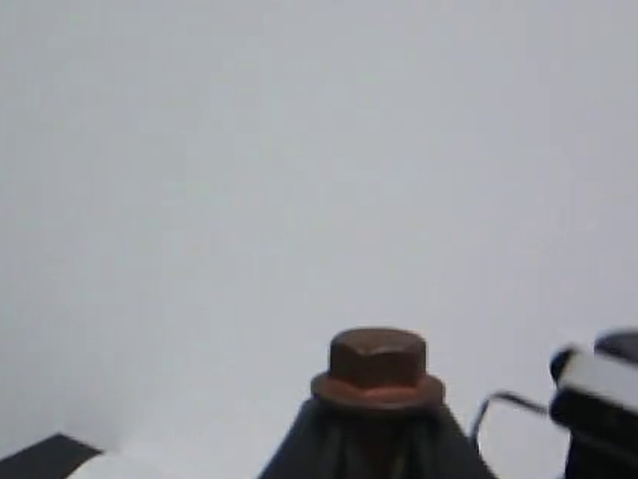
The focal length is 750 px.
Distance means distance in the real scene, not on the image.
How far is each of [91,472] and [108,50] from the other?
0.432 metres

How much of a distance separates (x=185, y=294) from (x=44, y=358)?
0.191 metres

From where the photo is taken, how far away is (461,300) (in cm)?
63.7

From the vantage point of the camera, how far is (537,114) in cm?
58.2

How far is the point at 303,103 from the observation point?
64.5 cm

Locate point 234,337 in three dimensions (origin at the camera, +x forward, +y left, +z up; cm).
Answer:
(73.0, 8.2, -9.5)

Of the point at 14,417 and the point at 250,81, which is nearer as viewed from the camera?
the point at 250,81

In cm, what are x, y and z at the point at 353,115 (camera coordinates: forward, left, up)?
(63.2, -3.0, 10.4)

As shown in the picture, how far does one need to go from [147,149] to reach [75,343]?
0.754ft

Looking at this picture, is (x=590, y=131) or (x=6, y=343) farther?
(x=6, y=343)

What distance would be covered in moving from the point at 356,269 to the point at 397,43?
197mm

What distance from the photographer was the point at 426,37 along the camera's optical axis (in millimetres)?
597

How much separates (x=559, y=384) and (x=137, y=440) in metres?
0.609

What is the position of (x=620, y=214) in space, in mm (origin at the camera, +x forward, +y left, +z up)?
(579, -237, 20)

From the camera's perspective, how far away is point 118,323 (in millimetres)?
770

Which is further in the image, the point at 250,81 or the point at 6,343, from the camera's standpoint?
the point at 6,343

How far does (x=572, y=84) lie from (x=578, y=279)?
0.156 m

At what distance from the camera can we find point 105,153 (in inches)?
28.58

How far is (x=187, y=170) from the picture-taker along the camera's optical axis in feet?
2.299

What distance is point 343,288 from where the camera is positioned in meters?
0.675

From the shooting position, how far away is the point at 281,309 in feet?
2.313
